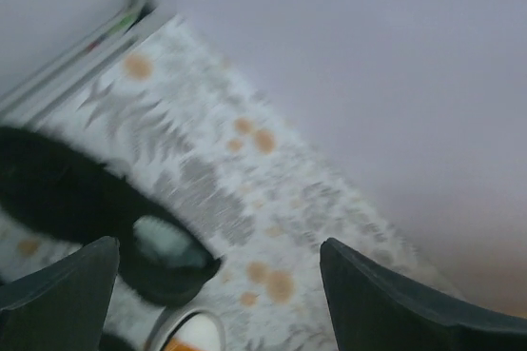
Operator: In standard image coordinates, is the x value of the black shoe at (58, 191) greater than half the image width?
Robot: No
Operator: Scanning sideways across the image, starting from which edge, left or right, would the black shoe turn up sooner?
Robot: Left
